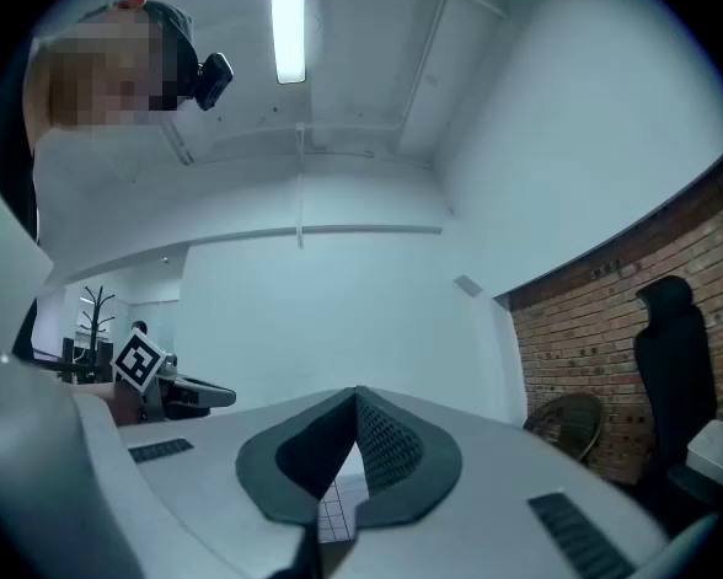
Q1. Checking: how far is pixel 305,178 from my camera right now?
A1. 1.61 m

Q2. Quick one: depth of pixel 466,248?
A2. 1.47 m

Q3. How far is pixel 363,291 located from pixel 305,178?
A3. 1.24 m

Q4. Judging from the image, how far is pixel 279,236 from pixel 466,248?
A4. 1.57 m

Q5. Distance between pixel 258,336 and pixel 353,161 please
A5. 1.89 m

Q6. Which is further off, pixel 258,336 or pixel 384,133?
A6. pixel 384,133

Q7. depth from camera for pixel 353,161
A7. 1.76 m

